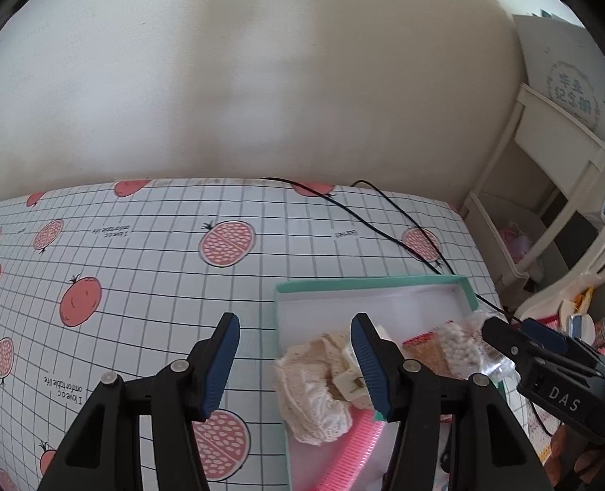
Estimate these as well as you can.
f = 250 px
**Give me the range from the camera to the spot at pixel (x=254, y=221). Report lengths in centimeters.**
From where the picture was taken, the spot at pixel (x=254, y=221) is about 30.0 centimeters away.

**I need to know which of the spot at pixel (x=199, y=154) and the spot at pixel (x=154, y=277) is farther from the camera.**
Given the spot at pixel (x=199, y=154) and the spot at pixel (x=154, y=277), the farther one from the lens is the spot at pixel (x=199, y=154).

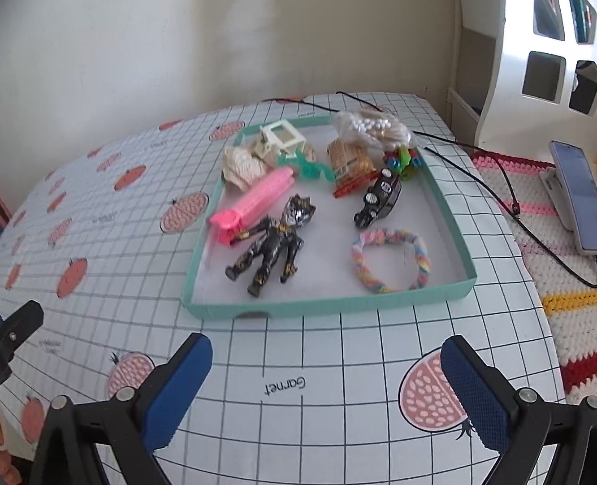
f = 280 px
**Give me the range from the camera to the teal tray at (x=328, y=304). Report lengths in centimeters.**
From where the picture was taken, the teal tray at (x=328, y=304) is about 19.0 centimeters away.

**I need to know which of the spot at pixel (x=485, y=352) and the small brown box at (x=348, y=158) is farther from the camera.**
Given the spot at pixel (x=485, y=352) and the small brown box at (x=348, y=158), the farther one from the lens is the small brown box at (x=348, y=158).

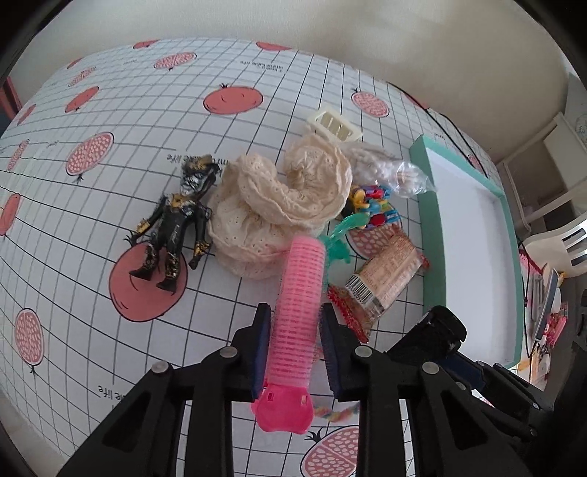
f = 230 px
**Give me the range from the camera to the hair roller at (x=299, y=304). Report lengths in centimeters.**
From where the picture was taken, the hair roller at (x=299, y=304) is about 11.1 centimeters away.

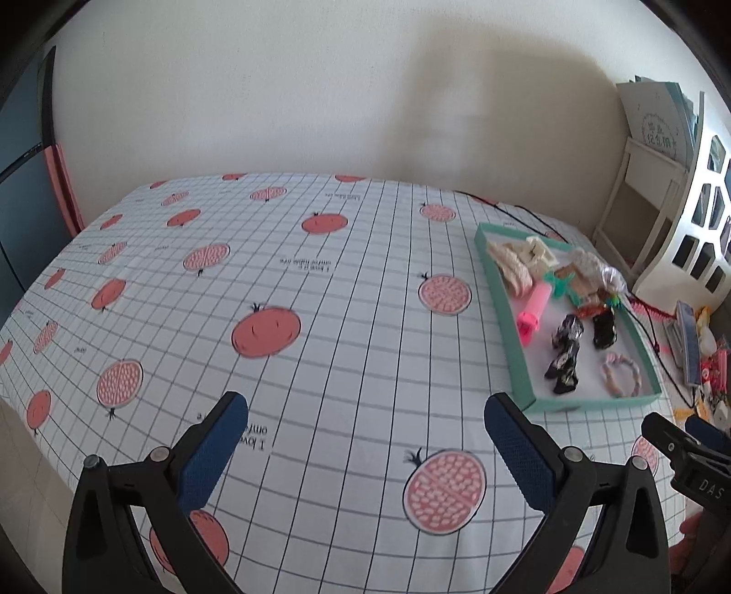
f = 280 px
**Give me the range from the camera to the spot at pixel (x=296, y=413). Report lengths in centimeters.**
From where the picture was taken, the spot at pixel (x=296, y=413) is about 20.8 centimeters away.

